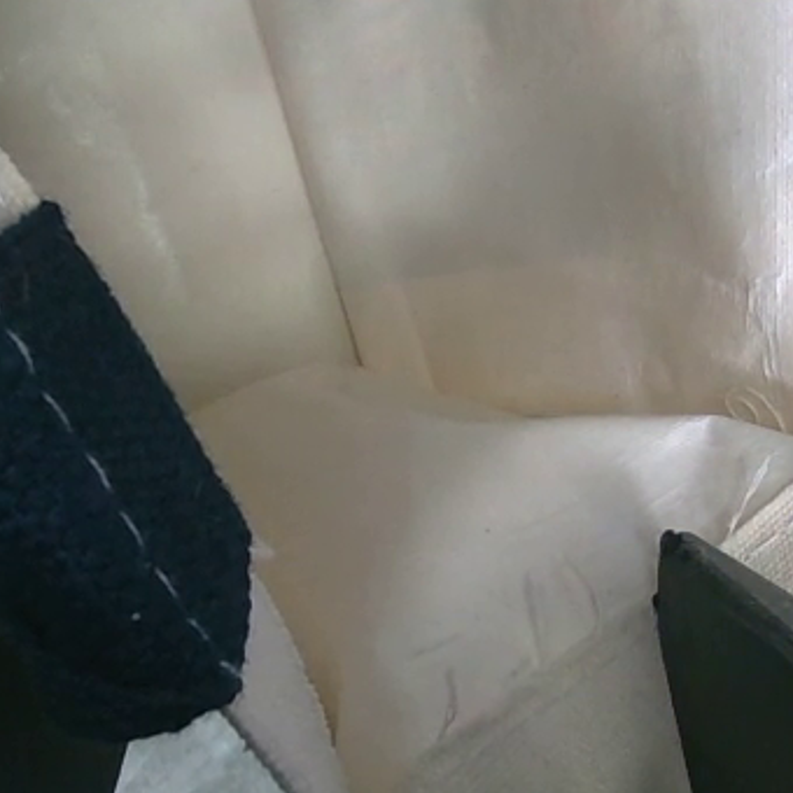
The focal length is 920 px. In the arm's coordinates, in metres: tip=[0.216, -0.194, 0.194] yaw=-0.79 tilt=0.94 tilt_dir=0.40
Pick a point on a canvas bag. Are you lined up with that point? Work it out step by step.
Canvas bag: at (689, 187)
Going straight down, the gripper lands at: (381, 536)
Offset right in the picture ≈ 0.064 m
Offset up in the picture ≈ 0.067 m
Picture right, in the arm's axes = (cos(yaw), sin(yaw)) = (cos(-0.79), sin(-0.79)) = (0.704, -0.710)
Picture up, in the arm's axes = (-sin(yaw), cos(yaw)) = (0.710, 0.704)
Move = offset right × picture right + offset up × picture up = 0.064 × (0.704, -0.710) + 0.067 × (0.710, 0.704) = (0.093, 0.002) m
Goal = tip + move = (0.216, -0.194) + (0.093, 0.002) = (0.309, -0.192) m
Length of the move = √(0.093² + 0.002²) = 0.093 m
Lined up (within 0.02 m)? 0.093 ≥ 0.02, so no
